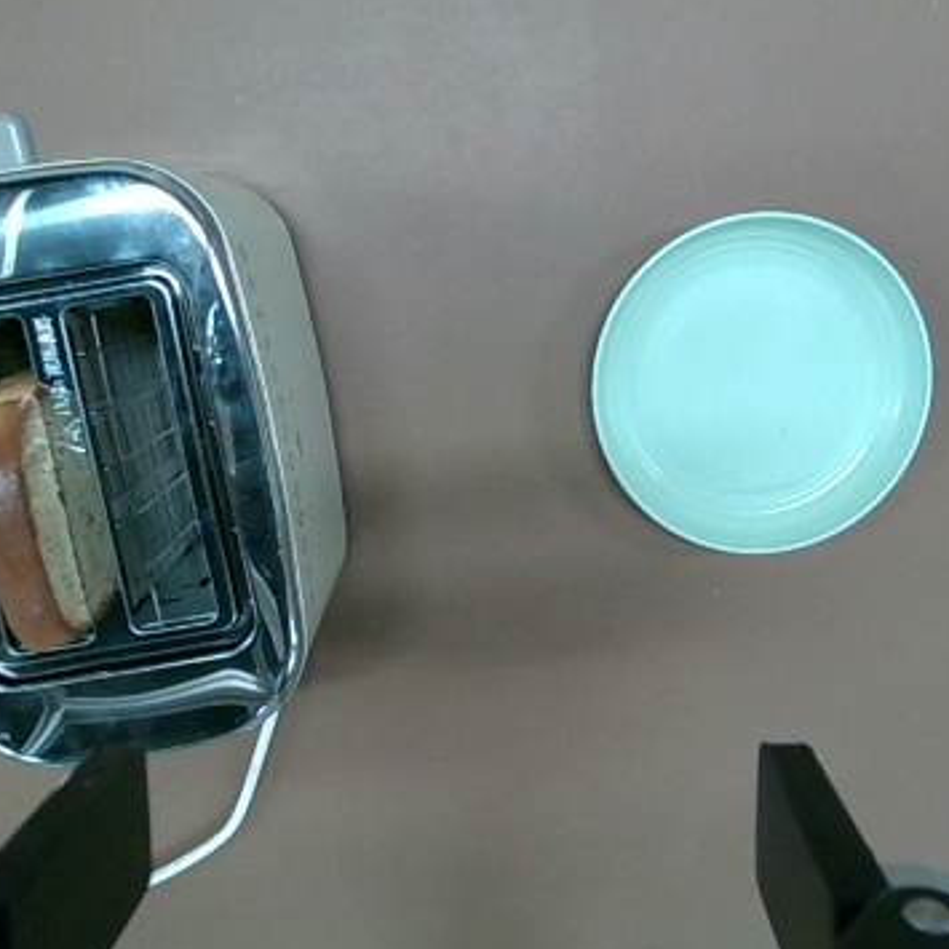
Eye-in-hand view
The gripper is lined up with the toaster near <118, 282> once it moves 14.9 cm to the left and 7.7 cm up.
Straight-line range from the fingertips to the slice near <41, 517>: 28.0 cm.
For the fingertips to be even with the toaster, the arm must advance 25.1 cm.
